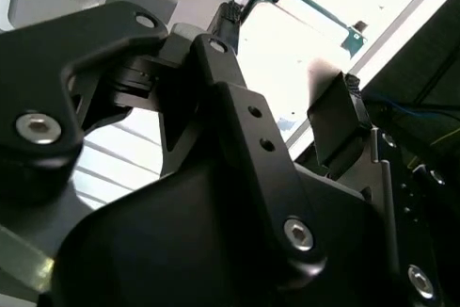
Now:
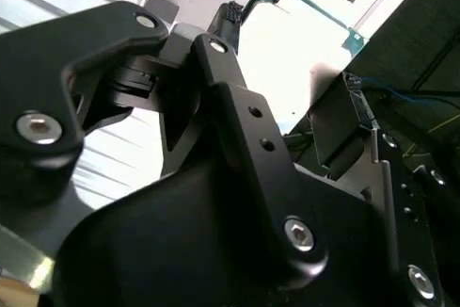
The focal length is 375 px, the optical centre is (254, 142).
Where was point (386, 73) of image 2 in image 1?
[387, 86]
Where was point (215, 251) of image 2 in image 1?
on the gripper
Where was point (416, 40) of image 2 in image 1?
[418, 51]
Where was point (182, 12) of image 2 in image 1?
hidden
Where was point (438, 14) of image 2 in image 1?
[442, 25]
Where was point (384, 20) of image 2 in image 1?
[397, 51]
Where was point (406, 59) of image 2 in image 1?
[408, 71]
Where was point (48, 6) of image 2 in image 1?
hidden
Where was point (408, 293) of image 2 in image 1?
on the gripper
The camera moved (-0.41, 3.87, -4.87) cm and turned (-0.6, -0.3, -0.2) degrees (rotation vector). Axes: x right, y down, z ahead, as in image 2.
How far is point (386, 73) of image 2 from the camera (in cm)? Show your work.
Same point in image 1: (387, 86)
Lens distortion: small
Without the rotation = (387, 86) rotated by (0.6, 0.3, 0.2) degrees = (390, 82)
Shift in y = 82 - 73 = 9 px, too small to triangulate
Estimated depth ~ 132.2 cm
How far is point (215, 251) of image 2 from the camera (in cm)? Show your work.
Same point in image 1: it moves with the camera, so can't triangulate
Estimated depth ~ 6.8 cm
